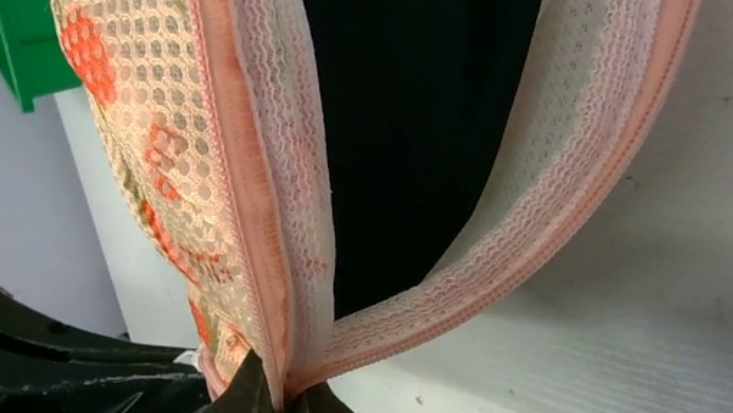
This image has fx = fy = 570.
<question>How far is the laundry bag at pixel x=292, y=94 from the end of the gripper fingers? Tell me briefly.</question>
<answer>0.075 m in a straight line.</answer>
